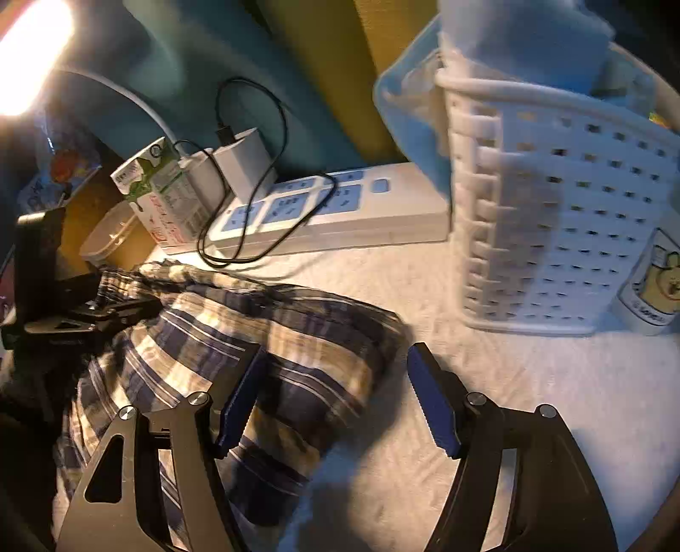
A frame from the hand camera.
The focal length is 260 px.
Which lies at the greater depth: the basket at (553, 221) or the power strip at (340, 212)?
The power strip

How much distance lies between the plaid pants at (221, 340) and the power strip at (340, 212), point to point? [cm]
10 centimetres

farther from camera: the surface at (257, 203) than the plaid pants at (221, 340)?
Yes

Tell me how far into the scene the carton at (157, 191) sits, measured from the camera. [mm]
175 millimetres

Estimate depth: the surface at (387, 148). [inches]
7 inches

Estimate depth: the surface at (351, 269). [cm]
15 centimetres

